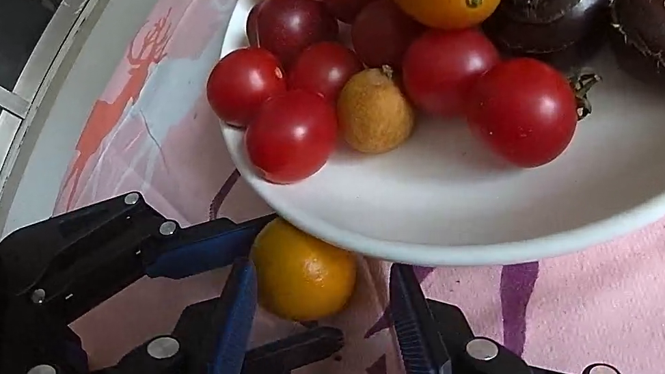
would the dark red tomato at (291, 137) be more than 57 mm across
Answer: no
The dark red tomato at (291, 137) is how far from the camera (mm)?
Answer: 133 mm
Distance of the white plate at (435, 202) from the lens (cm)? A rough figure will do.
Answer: 12 cm
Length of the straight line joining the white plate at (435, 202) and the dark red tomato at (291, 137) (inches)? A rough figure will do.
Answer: 2 in
